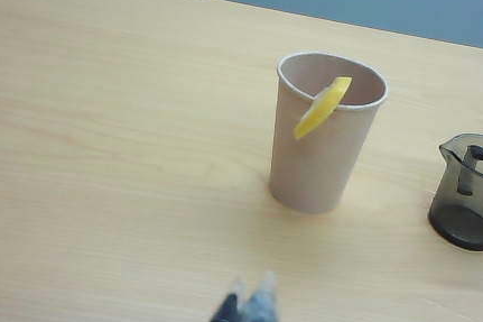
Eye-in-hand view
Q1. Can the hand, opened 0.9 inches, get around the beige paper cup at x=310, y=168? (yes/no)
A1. no

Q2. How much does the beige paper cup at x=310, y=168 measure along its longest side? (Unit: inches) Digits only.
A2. 4

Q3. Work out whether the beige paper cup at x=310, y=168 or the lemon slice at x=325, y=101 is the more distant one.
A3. beige paper cup

